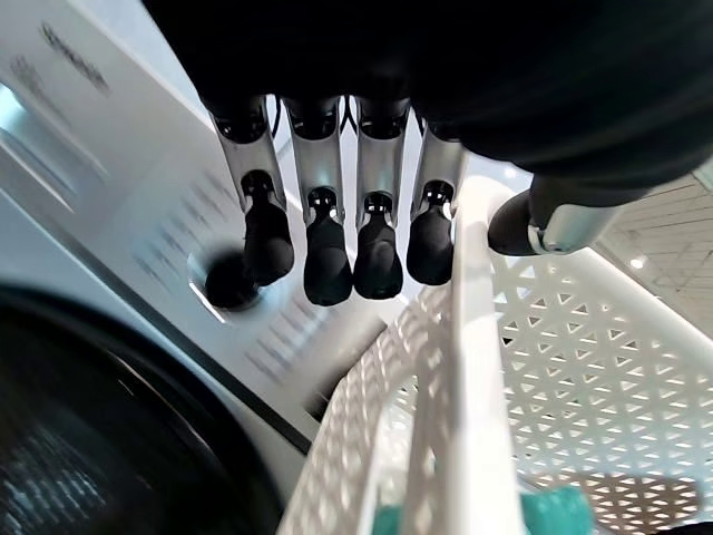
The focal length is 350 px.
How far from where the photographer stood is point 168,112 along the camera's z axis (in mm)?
248

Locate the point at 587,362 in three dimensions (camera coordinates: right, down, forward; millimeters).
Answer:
(118, 40, 186)

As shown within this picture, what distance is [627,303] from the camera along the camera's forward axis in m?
0.16

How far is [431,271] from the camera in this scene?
0.12 metres

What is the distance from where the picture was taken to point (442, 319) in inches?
5.11

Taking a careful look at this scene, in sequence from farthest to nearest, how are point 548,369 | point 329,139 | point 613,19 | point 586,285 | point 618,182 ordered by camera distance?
point 548,369
point 586,285
point 329,139
point 618,182
point 613,19

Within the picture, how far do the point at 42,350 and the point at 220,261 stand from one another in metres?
0.14

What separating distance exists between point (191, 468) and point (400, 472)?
5.84 inches

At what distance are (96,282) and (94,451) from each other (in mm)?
119

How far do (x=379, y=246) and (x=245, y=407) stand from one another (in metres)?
0.18

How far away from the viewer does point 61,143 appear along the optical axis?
9.77 inches

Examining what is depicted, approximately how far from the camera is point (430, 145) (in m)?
0.11

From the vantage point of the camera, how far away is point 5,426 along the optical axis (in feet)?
0.80

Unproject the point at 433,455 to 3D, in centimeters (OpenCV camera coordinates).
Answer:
(1.7, 4.0, 8.3)

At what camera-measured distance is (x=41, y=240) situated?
24.9 cm

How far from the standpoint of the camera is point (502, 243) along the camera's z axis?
4.51 inches

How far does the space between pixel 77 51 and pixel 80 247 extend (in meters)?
0.14

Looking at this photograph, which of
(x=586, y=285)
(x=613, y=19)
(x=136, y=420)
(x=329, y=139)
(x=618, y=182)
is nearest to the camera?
(x=613, y=19)

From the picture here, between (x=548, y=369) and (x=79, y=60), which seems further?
(x=79, y=60)

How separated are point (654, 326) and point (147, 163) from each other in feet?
1.05

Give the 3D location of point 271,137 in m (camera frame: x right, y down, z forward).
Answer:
(-0.029, -0.047, 0.110)

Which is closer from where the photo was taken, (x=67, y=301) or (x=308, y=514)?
(x=308, y=514)

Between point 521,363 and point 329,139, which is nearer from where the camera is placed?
point 329,139
